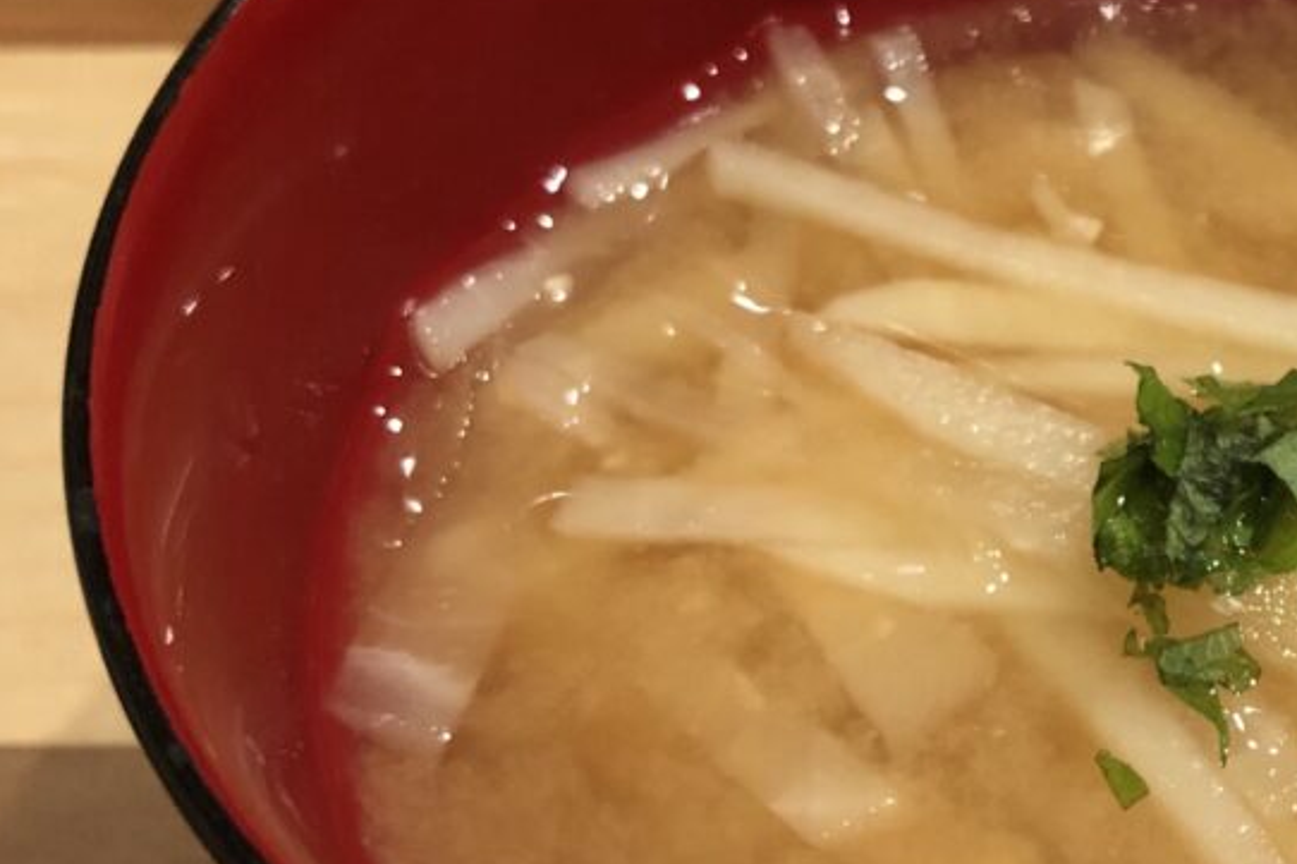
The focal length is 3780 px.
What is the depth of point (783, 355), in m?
0.23
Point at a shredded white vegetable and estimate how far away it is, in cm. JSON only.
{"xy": [1121, 278], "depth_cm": 22.8}
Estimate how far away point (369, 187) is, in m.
0.22
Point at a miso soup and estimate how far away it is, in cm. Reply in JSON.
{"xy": [1202, 630], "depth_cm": 21.0}
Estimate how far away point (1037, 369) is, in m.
0.23
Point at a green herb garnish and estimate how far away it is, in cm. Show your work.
Pixel: (1216, 510)
Opposite edges: (1113, 786), (1286, 374)
Span in pixels = sqrt((1286 - 1113)^2 + (786 - 374)^2) = 447 px
Actual span ≈ 2.4 cm
Depth = focal length * actual span / span in pixels = 3780 * 2.4 / 447 = 20.3 cm
